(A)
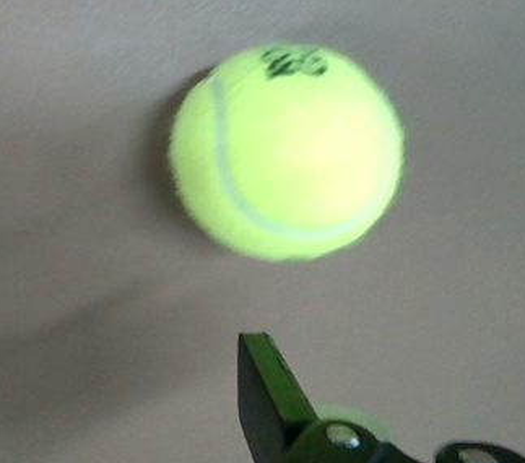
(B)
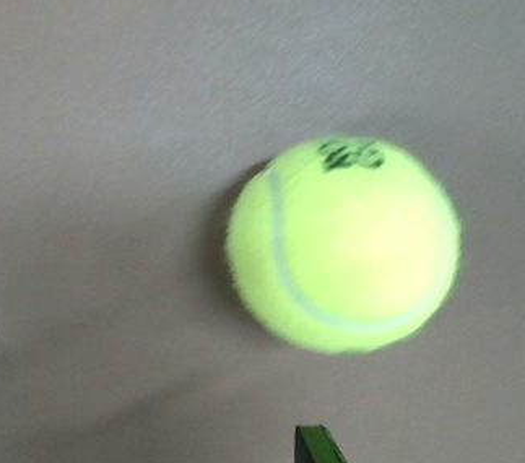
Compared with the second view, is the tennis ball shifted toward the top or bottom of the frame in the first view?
top
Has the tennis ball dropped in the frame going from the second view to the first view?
no
